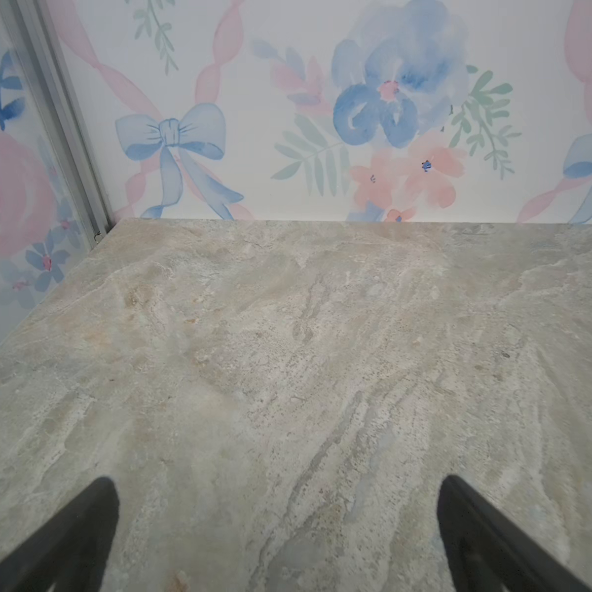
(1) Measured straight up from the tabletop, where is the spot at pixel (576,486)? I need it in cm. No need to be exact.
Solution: The spot at pixel (576,486) is 0 centimeters above the tabletop.
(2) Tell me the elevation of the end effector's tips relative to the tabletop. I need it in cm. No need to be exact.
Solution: To bring its tips level with the tabletop, the hand must descend 9 centimeters.
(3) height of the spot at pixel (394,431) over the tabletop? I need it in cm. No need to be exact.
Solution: The spot at pixel (394,431) is 0 centimeters above the tabletop.
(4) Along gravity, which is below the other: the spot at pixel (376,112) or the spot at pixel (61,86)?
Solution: Of the spot at pixel (376,112) and the spot at pixel (61,86), the spot at pixel (376,112) is lower.
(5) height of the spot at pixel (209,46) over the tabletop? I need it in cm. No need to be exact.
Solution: The spot at pixel (209,46) is 17 centimeters above the tabletop.
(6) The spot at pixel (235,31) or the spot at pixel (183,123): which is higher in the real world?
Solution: The one that's higher is the spot at pixel (235,31).
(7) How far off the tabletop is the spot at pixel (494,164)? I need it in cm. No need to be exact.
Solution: The spot at pixel (494,164) is 5 centimeters above the tabletop.
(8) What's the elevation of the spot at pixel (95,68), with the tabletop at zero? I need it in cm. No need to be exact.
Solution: Relative to the tabletop, the height of the spot at pixel (95,68) is 16 centimeters.
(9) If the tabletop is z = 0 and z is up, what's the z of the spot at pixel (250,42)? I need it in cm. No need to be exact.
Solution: Measured up from the tabletop, the spot at pixel (250,42) is at 17 centimeters.
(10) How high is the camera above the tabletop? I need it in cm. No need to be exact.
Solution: The camera is 19 centimeters above the tabletop.
